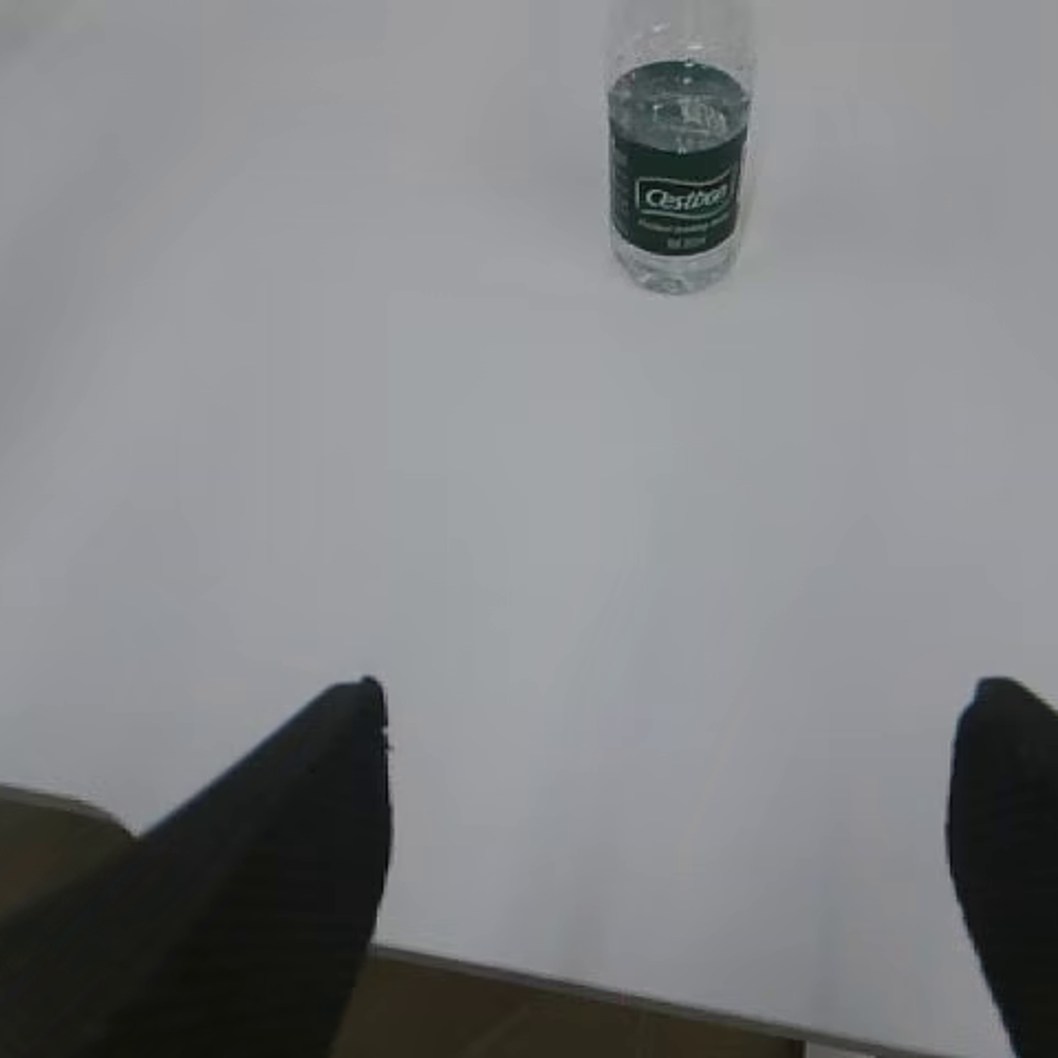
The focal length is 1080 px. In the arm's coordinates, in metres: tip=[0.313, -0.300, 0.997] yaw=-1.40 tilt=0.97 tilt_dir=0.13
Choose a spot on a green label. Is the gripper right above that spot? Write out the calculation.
Green label: pixel (673, 199)
Spot straight below the gripper: (602, 984)
Error right in the image ≈ 0.022 m
Error up in the image ≈ 0.292 m
Image right, in the arm's axes = (cos(yaw), sin(yaw)) = (cos(-1.40), sin(-1.40)) = (0.170, -0.985)
Image up, in the arm's axes = (-sin(yaw), cos(yaw)) = (0.985, 0.170)
Move = error right · image right + error up · image up = 0.022 · (0.170, -0.985) + 0.292 · (0.985, 0.170) = (0.291, 0.028) m
Target = tip + move = (0.313, -0.300) + (0.291, 0.028) = (0.604, -0.272) m
Distance to move = √(0.291² + 0.028²) = 0.292 m
Lined up (within 0.02 m)? 0.292 ≥ 0.02, so no
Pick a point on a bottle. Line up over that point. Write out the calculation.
Bottle: pixel (677, 54)
Spot straight below the gripper: (602, 984)
Error right in the image ≈ 0.020 m
Error up in the image ≈ 0.309 m
Image right, in the arm's axes = (cos(yaw), sin(yaw)) = (cos(-1.40), sin(-1.40)) = (0.170, -0.985)
Image up, in the arm's axes = (-sin(yaw), cos(yaw)) = (0.985, 0.170)
Move = error right · image right + error up · image up = 0.020 · (0.170, -0.985) + 0.309 · (0.985, 0.170) = (0.308, 0.033) m
Target = tip + move = (0.313, -0.300) + (0.308, 0.033) = (0.621, -0.267) m
Distance to move = √(0.308² + 0.033²) = 0.310 m
Lined up before moving (within 0.02 m)? 0.310 ≥ 0.02, so no
